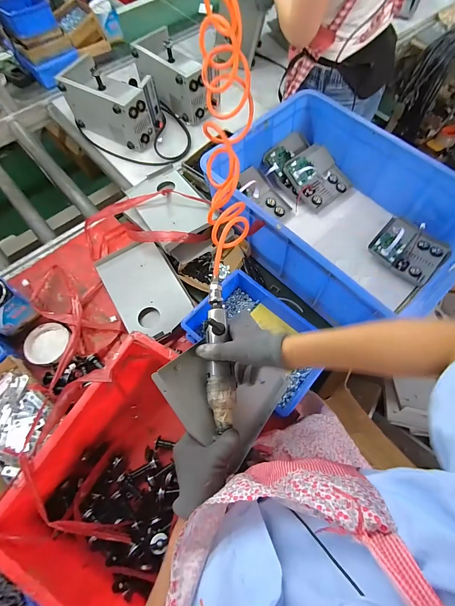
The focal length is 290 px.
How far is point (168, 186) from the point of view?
0.864 meters

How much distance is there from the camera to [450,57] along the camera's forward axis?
1.146m

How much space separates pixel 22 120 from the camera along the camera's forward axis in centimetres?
116.6

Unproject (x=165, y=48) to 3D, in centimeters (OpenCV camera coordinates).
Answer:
(-21.2, -87.3, 104.2)

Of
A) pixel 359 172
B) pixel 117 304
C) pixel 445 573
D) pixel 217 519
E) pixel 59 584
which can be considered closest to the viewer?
pixel 445 573

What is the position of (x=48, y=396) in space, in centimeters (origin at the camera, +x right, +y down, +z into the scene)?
(-36.7, 19.5, 61.6)

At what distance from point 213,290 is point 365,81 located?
3.019ft

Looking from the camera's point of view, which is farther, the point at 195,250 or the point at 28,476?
the point at 195,250

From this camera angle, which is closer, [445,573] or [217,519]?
[445,573]

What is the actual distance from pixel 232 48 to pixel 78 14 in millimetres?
1129

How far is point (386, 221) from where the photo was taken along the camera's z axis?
2.609 feet

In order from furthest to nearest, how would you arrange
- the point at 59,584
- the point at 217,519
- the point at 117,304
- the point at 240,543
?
1. the point at 117,304
2. the point at 59,584
3. the point at 217,519
4. the point at 240,543

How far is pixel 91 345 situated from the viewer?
0.731m

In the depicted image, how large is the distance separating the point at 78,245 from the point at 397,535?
916 mm

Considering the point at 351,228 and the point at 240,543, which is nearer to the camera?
the point at 240,543

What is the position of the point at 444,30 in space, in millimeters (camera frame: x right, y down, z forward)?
(920, -1148, 1227)

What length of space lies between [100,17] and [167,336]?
4.356ft

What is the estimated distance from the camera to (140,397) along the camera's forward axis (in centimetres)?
64.9

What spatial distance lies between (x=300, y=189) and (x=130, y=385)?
0.688m

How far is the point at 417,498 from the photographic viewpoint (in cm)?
19.8

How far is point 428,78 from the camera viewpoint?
1206mm

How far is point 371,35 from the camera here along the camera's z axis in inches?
32.84

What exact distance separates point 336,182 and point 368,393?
734 millimetres
